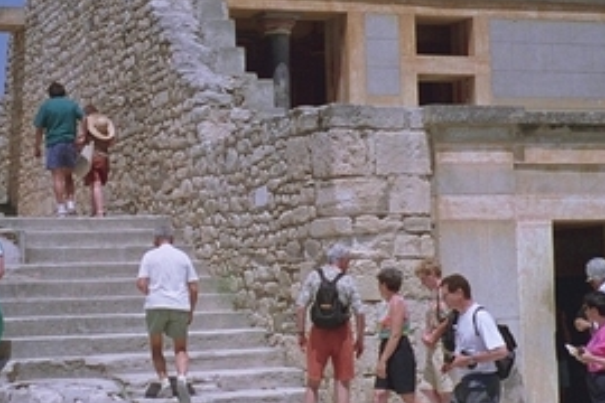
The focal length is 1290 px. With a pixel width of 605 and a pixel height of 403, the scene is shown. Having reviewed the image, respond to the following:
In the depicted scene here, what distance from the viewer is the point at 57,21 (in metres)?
18.8

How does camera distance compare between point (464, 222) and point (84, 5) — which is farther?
point (84, 5)

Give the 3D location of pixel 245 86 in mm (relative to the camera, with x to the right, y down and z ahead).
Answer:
(-589, -1190, 13347)

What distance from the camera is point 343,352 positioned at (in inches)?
388

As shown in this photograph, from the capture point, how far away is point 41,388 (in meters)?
10.3

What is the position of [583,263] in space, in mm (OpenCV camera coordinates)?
(3206, 703, 14710)

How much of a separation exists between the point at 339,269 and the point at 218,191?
3623mm

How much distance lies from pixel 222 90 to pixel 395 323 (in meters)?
4.84

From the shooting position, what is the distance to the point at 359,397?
10565 mm

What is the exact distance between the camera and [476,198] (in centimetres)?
1104

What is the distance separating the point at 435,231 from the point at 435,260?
247 millimetres

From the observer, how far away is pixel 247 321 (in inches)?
490

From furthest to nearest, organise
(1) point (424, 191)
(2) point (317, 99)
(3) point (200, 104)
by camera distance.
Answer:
(2) point (317, 99) → (3) point (200, 104) → (1) point (424, 191)

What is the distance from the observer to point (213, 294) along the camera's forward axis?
1296 centimetres

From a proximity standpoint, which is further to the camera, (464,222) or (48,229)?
(48,229)

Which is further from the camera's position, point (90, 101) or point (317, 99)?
point (317, 99)

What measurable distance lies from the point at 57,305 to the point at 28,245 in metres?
1.49

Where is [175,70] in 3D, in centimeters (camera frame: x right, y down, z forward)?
(-138, -143, 1413)

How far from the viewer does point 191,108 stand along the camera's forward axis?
45.2 feet

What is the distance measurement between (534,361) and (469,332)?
3.17m

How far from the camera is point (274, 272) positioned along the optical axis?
11.9 metres

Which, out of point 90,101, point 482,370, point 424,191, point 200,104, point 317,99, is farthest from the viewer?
point 317,99

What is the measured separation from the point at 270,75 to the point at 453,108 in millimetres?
7775
